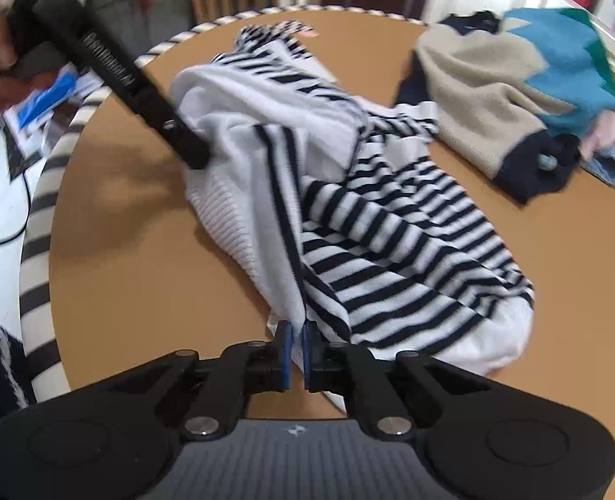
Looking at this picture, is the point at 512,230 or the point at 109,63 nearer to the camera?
the point at 109,63

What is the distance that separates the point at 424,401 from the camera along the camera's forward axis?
0.067 meters

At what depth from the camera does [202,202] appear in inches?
7.88

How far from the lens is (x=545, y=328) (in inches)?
8.57

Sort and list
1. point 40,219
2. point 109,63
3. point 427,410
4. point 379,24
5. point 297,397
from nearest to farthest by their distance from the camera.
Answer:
point 427,410
point 109,63
point 297,397
point 40,219
point 379,24

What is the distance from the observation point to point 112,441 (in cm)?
4.3

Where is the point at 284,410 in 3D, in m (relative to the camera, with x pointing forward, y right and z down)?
(0.172, -0.013, 0.093)

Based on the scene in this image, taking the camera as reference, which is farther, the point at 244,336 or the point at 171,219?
the point at 171,219

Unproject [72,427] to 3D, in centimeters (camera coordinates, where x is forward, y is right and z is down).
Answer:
(4.3, -4.5, 3.4)

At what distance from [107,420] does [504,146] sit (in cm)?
36.9

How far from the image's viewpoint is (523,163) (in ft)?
0.889

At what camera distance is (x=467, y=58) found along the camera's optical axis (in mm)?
331

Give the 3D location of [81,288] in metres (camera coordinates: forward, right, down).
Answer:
(0.193, -0.163, 0.028)

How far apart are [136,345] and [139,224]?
3.72 inches

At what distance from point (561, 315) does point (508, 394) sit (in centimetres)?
25.5

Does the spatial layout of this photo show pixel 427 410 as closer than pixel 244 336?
Yes

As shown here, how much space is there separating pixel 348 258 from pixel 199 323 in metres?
0.103

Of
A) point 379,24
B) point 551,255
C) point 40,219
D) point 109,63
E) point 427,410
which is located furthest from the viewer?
point 379,24

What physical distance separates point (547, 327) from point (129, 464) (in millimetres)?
299

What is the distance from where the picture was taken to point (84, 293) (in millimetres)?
191

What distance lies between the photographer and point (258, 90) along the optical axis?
7.69 inches

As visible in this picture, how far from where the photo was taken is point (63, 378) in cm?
15.8

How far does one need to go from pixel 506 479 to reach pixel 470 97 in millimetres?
367
